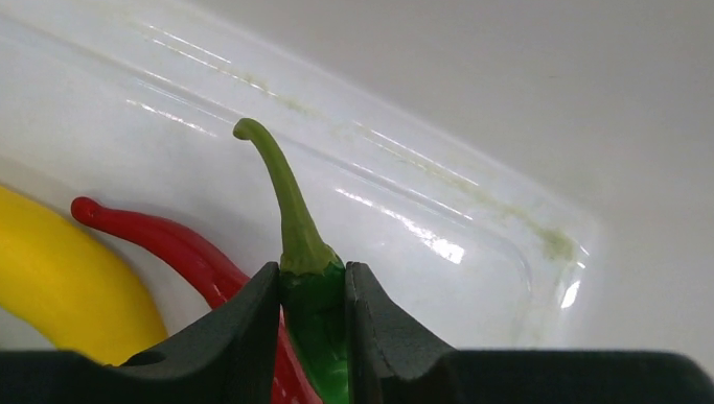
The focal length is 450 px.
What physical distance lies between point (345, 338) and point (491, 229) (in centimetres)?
12.5

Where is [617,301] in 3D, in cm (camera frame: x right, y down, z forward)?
(15.4, 5.9, 27.1)

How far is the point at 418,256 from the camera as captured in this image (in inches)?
8.81

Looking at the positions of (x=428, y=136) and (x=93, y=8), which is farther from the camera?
(x=428, y=136)

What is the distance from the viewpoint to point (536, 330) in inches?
9.81

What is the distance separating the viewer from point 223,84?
0.620 ft

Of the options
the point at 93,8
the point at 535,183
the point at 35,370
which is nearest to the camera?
the point at 35,370

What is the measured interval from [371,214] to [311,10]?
95mm

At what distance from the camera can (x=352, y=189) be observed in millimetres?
210

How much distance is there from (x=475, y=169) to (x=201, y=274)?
0.457 ft

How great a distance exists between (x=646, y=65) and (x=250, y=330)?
27.8 cm

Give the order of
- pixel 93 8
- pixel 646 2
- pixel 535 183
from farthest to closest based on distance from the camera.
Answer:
pixel 646 2 → pixel 535 183 → pixel 93 8

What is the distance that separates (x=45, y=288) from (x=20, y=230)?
2.1cm

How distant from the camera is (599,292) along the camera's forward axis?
0.871 feet

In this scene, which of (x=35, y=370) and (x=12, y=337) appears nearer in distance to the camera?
(x=35, y=370)

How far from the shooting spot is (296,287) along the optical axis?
0.435 feet

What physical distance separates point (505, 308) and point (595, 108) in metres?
0.122

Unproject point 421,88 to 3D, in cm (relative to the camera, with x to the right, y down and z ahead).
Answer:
(3.0, -5.4, 21.7)

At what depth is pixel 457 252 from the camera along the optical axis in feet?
0.756

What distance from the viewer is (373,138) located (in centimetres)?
21.2

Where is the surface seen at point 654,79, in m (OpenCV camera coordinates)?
(0.172, -0.070, 0.270)

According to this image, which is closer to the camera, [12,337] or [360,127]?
[12,337]

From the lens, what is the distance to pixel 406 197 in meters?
0.220
